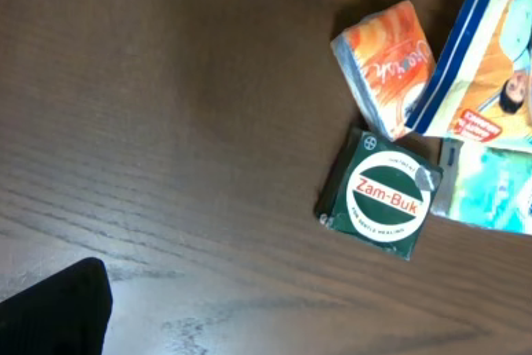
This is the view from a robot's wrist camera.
For the slowest grab of the packet at (381, 50), should the gripper parked at the left or right edge of the picture be used? Left
To keep the dark green box at (381, 186) in the shot while discarding one half, left or right, which half goes? Left
